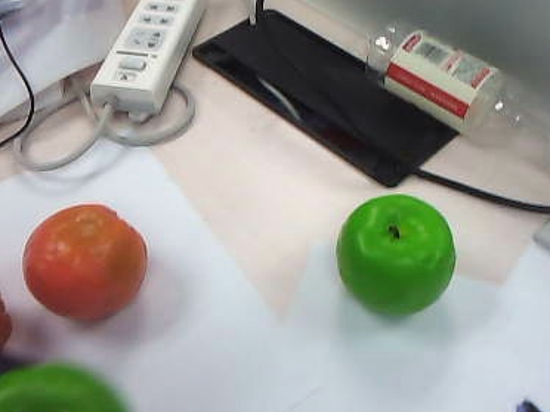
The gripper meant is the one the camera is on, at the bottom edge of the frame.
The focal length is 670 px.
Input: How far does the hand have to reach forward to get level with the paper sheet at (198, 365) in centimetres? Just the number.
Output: 24.5
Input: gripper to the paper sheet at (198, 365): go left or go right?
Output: left
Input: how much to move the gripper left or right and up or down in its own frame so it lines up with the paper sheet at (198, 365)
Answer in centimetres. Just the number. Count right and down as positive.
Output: [-7.4, 27.8]
